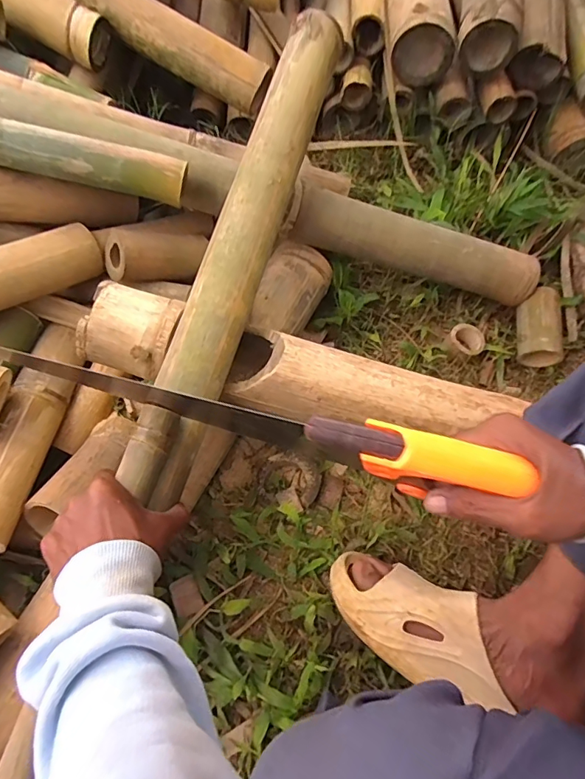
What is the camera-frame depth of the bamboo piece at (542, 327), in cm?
67.1
